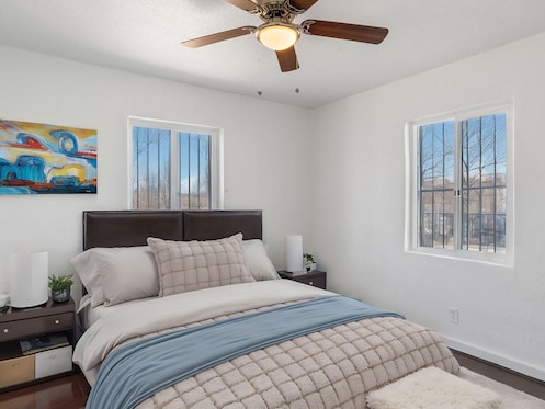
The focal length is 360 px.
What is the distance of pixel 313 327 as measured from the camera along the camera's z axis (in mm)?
2000

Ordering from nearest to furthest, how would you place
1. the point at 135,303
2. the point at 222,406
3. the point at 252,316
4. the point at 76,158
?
the point at 222,406 < the point at 252,316 < the point at 135,303 < the point at 76,158

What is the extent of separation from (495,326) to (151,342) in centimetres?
250

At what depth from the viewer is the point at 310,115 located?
4545 mm

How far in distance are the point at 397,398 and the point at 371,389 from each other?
17cm

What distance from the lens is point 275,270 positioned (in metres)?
3.83

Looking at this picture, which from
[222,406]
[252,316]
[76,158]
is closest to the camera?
[222,406]

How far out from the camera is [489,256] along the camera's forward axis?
2.89 m

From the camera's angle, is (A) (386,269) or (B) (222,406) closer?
(B) (222,406)

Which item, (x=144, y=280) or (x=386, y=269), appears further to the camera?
(x=386, y=269)

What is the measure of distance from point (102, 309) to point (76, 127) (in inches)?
60.1

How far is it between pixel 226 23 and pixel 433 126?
6.92 feet

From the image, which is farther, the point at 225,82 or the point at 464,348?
the point at 225,82

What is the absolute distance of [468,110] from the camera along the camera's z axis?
2.99m

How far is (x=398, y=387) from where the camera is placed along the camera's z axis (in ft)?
5.18

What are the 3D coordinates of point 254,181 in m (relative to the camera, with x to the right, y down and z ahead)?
(-0.19, -0.26, 4.12)

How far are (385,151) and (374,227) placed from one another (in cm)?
78

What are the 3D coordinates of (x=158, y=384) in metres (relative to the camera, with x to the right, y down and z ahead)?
(-0.45, 0.72, 1.49)

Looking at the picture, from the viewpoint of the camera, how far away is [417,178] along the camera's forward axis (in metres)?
3.46

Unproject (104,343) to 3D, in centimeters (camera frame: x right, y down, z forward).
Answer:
(-89, 74, 201)

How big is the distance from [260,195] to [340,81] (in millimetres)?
1501

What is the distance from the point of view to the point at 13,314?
255cm

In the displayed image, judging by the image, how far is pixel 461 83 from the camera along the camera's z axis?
2.96 m
